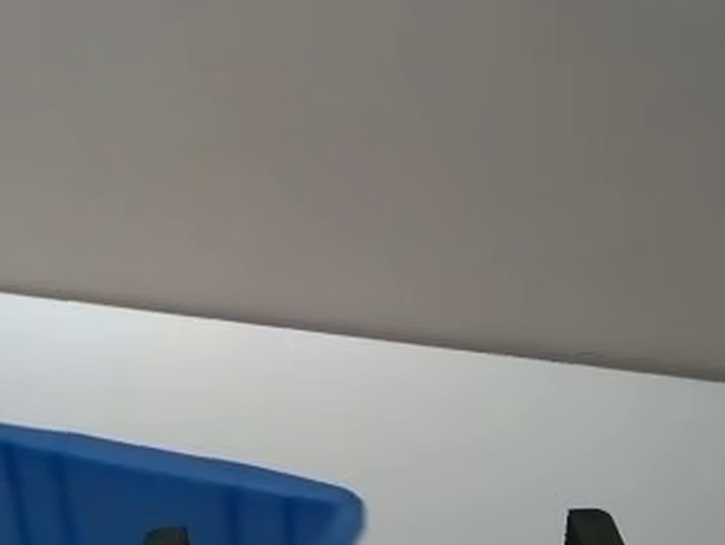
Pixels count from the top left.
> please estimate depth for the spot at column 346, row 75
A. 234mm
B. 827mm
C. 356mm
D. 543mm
D.
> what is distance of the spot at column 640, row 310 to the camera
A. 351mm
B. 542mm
B.
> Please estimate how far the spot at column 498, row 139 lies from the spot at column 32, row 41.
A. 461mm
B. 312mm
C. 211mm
B.
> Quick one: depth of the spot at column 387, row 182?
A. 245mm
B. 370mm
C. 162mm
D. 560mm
D.
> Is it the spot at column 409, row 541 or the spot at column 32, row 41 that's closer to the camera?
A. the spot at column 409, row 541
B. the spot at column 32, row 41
A.
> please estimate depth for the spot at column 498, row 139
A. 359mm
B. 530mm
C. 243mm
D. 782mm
B.
